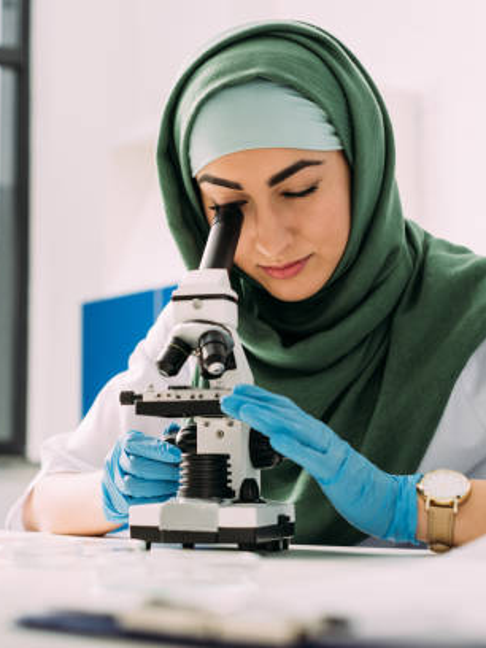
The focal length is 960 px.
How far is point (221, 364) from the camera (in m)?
1.07
